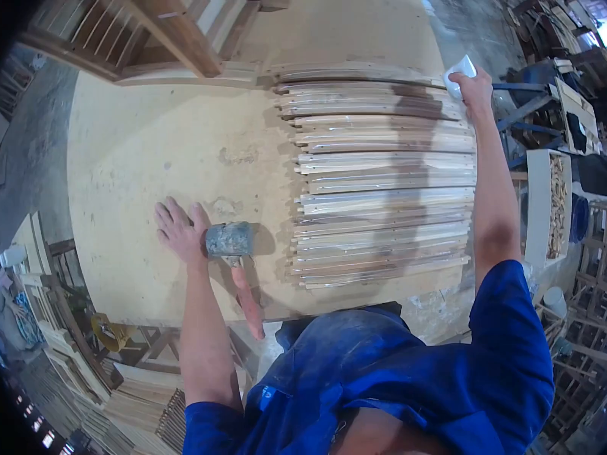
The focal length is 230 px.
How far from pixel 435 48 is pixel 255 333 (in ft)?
2.827

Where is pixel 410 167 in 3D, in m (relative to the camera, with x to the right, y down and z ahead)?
(0.224, -0.127, 0.443)

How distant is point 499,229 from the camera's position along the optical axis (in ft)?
0.879

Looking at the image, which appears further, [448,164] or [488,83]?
[448,164]

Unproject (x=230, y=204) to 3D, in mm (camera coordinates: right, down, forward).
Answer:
(-160, -49, 491)

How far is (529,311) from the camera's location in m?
0.166

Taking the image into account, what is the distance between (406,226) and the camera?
464 mm

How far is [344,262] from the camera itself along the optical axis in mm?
482

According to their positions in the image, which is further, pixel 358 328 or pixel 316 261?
pixel 316 261

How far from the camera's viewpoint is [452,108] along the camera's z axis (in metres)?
0.409

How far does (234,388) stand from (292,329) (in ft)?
1.037

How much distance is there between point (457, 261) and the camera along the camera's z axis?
1.598 ft

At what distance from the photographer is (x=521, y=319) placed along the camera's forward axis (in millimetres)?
166

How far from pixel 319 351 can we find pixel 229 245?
251 mm

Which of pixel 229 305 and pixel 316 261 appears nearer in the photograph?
pixel 316 261

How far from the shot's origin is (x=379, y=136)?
1.419 feet

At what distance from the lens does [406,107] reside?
421mm

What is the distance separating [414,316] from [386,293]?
1180 millimetres

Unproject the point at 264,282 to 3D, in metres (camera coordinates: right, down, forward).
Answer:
(-0.091, 0.125, 0.520)

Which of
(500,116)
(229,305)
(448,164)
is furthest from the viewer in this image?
(500,116)

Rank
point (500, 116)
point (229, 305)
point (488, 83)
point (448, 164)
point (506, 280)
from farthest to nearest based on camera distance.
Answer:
1. point (500, 116)
2. point (229, 305)
3. point (448, 164)
4. point (488, 83)
5. point (506, 280)

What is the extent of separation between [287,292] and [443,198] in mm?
417

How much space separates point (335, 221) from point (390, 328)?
23.2cm
